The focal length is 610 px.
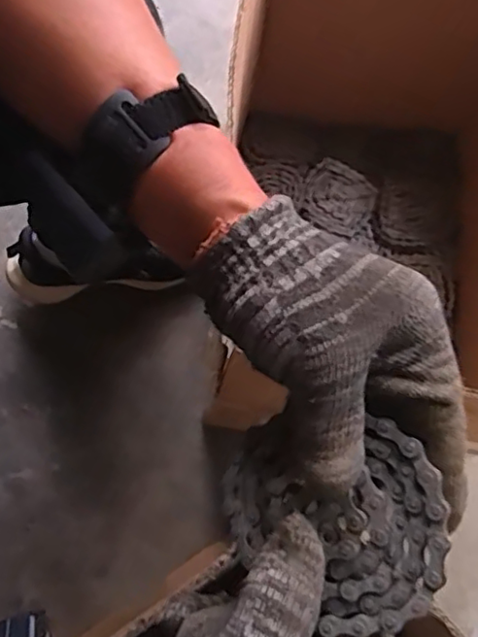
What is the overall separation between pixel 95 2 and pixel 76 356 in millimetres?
584

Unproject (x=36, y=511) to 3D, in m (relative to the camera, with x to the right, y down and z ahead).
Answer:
(-0.252, 0.239, 0.739)

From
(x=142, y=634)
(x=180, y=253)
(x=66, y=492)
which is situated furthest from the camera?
(x=66, y=492)

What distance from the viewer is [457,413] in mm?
263

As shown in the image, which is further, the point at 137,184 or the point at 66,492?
the point at 66,492

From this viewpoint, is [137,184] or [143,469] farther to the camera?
[143,469]

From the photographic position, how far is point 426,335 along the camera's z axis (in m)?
0.27

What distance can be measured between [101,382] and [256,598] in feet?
1.92

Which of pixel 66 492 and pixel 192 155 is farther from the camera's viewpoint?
pixel 66 492

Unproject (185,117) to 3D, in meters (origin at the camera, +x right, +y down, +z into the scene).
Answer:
(-0.026, -0.093, 0.279)

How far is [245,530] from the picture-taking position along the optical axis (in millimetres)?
284

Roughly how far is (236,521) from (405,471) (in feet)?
0.26

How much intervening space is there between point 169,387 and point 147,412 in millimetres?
43

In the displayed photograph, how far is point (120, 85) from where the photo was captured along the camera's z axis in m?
0.28

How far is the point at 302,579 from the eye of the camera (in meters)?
0.25

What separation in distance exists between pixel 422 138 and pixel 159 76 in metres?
0.71

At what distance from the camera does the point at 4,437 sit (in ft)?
2.48

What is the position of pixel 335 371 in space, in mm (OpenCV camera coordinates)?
(37, 21, 253)

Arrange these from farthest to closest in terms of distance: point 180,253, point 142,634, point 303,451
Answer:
point 142,634, point 180,253, point 303,451

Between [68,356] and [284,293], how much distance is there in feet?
1.99

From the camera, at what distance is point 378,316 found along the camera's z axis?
0.854 feet

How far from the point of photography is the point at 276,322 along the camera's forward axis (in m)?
0.25

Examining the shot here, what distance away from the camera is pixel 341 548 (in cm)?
26.3
